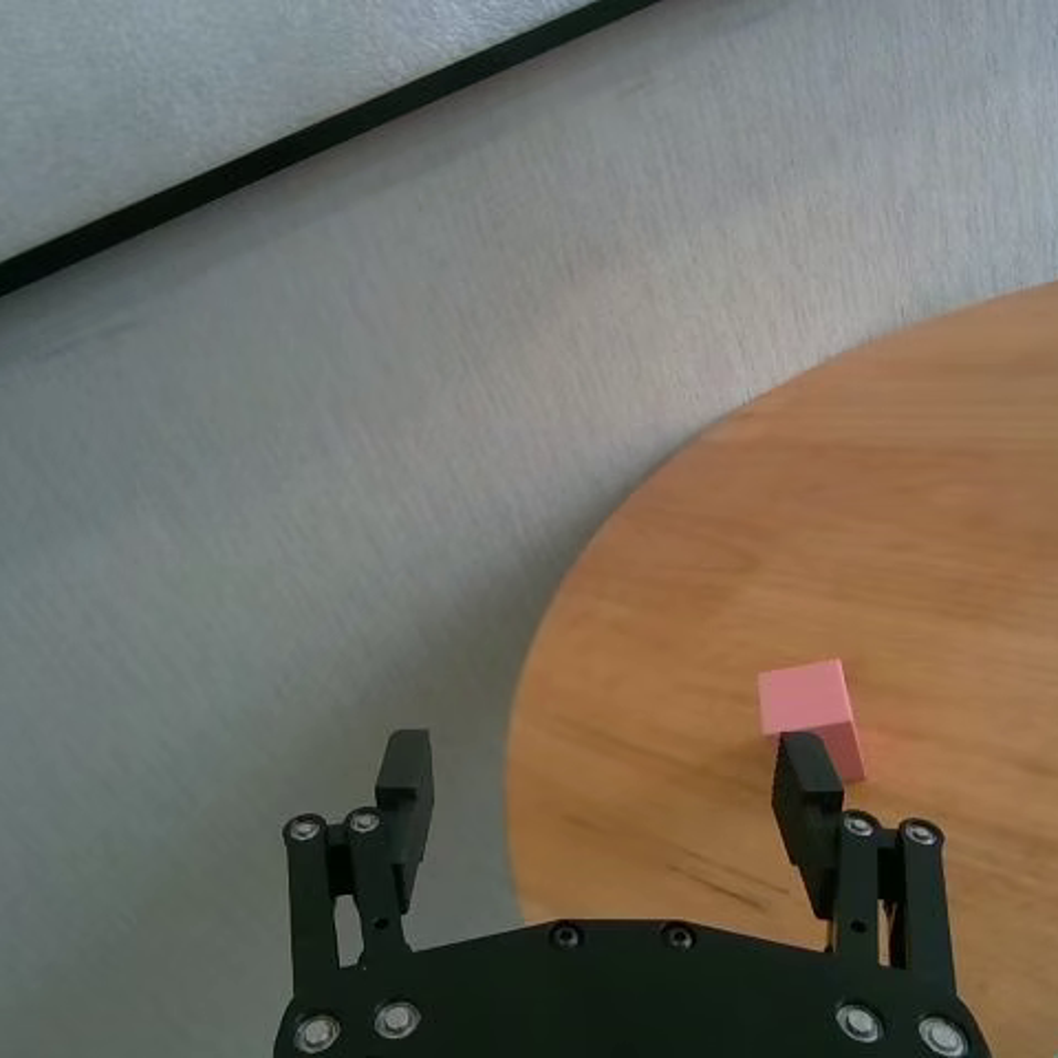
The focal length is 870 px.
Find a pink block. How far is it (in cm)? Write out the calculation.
Pixel: (803, 699)
Endpoints: (772, 734), (852, 718)
Size in pixels = √((852 - 772)² + (734 - 718)²) = 82 px
Physical size ≈ 2.7 cm
Depth = focal length × physical size / size in pixels = 870 × 2.7 / 82 = 28.6 cm
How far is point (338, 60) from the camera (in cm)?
38.9
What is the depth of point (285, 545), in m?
0.504
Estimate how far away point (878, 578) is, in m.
0.385
